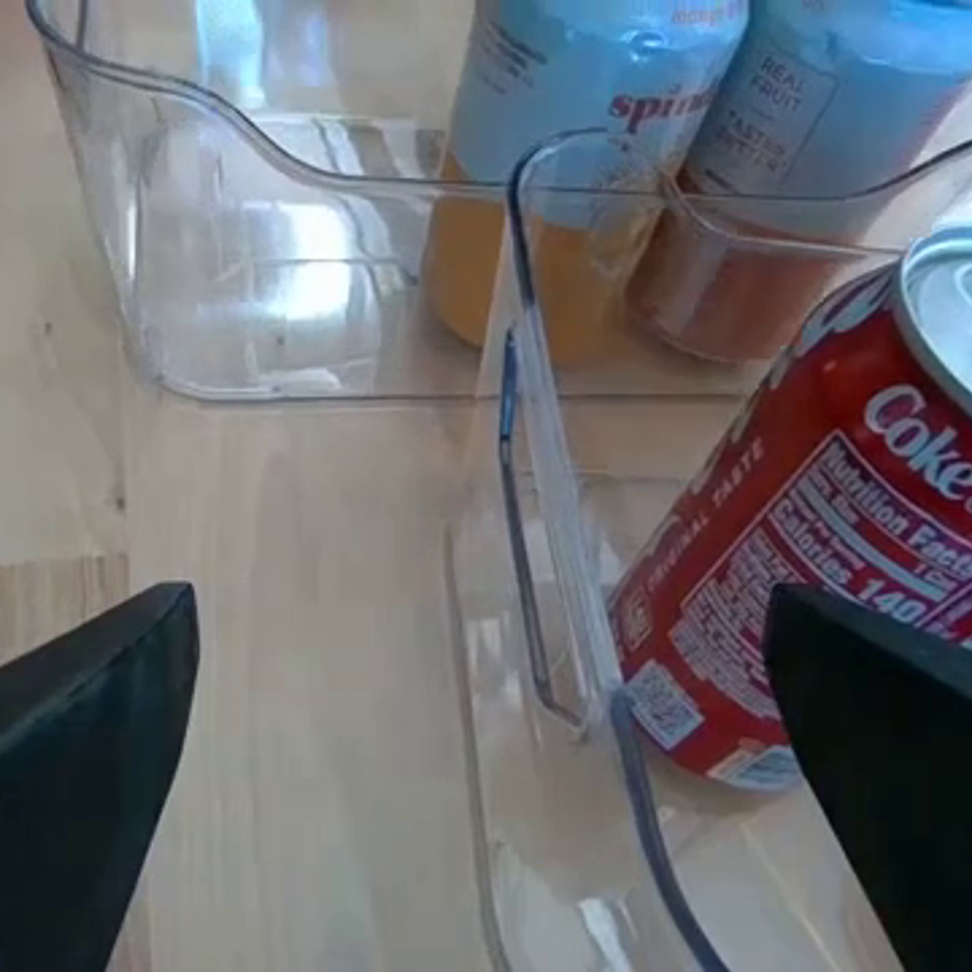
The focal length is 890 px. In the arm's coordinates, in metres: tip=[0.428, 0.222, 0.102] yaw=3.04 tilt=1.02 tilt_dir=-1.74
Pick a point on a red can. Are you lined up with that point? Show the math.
Red can: pixel (900, 514)
Where the gripper would land if lowered vertically: (415, 878)
Gap right in the image ≈ 0.069 m
Gap up in the image ≈ 0.032 m
Image right, in the arm's axes = (cos(yaw), sin(yaw)) = (cos(3.04), sin(3.04)) = (-0.995, 0.101)
Image up, in the arm's axes = (-sin(yaw), cos(yaw)) = (-0.101, -0.995)
Move = gap right · image right + gap up · image up = 0.069 · (-0.995, 0.101) + 0.032 · (-0.101, -0.995) = (-0.072, -0.025) m
Goal = tip + move = (0.428, 0.222) + (-0.072, -0.025) = (0.356, 0.197) m
Distance to move = √((-0.072)² + (-0.025)²) = 0.076 m
Lined up (within 0.02 m)? 0.076 ≥ 0.02, so no
